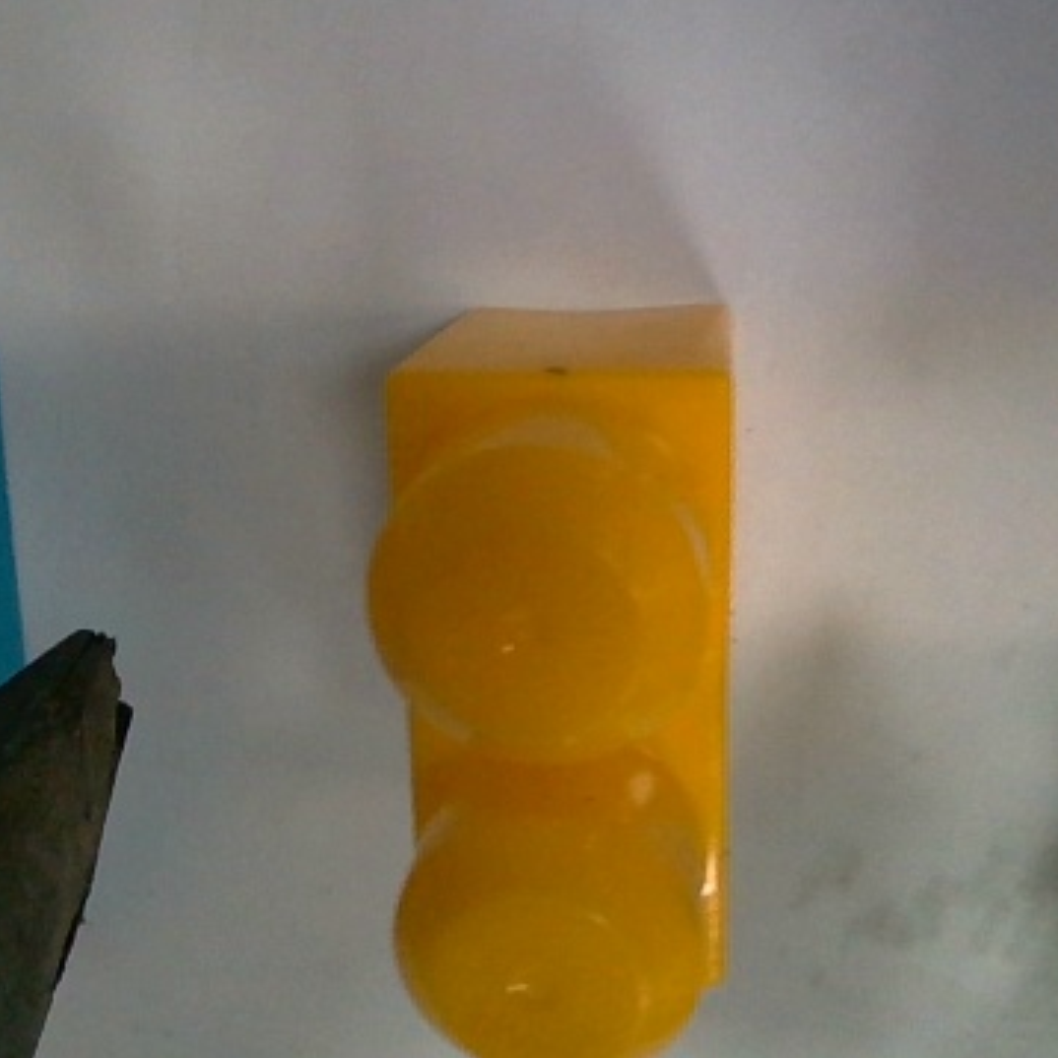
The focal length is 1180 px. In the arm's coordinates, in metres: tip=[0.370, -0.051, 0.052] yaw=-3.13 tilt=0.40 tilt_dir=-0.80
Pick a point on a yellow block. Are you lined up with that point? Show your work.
Yellow block: at (557, 698)
Spot straight below the gripper: (599, 677)
Error right in the image ~ -0.002 m
Error up in the image ~ 0.000 m
Image right, in the arm's axes = (cos(yaw), sin(yaw)) = (cos(-3.13), sin(-3.13)) = (-1.000, -0.012)
Image up, in the arm's axes = (-sin(yaw), cos(yaw)) = (0.012, -1.000)
Move = error right * image right + error up * image up = -0.002 * (-1.000, -0.012) + 0.000 * (0.012, -1.000) = (0.002, 0.000) m
New position = tip + move = (0.370, -0.051) + (0.002, 0.000) = (0.372, -0.051) m
Length of the move = sqrt(0.002**2 + 0.000**2) = 0.002 m
Lined up (within 0.02 m)? 0.002 < 0.02, so yes
